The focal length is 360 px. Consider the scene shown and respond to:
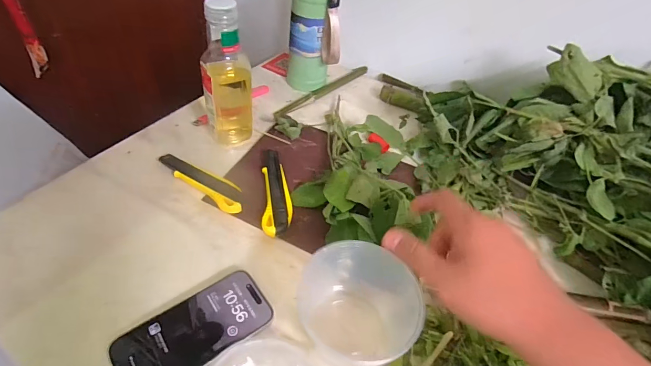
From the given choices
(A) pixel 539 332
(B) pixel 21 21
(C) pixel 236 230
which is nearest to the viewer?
(A) pixel 539 332

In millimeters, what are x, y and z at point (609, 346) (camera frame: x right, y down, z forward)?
(172, 100, 233)

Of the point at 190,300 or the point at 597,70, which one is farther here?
the point at 597,70

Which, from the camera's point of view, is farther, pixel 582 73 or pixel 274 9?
pixel 274 9

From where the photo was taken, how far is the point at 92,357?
31.7 centimetres

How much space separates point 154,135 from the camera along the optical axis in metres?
0.552

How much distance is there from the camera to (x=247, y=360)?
328 millimetres

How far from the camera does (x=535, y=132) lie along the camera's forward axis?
1.560 feet

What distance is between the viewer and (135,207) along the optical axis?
455 millimetres

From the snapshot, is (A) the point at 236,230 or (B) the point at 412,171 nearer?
(A) the point at 236,230

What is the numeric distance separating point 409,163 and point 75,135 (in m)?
0.631

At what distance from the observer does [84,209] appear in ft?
1.490

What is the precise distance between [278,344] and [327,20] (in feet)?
1.597

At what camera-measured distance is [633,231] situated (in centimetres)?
40.8

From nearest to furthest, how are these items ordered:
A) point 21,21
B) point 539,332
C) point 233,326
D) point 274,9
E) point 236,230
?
point 539,332 → point 233,326 → point 236,230 → point 21,21 → point 274,9

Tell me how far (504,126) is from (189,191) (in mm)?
435

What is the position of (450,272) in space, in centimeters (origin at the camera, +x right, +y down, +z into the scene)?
(8.9, 6.4, 26.8)

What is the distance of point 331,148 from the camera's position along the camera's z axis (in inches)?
21.64

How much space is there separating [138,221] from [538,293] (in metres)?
0.422

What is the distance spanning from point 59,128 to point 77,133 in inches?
1.64

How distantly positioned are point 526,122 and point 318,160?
0.933 ft

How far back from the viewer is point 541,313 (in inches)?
9.67

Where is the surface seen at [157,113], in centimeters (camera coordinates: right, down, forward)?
(-40.5, -16.6, 85.0)
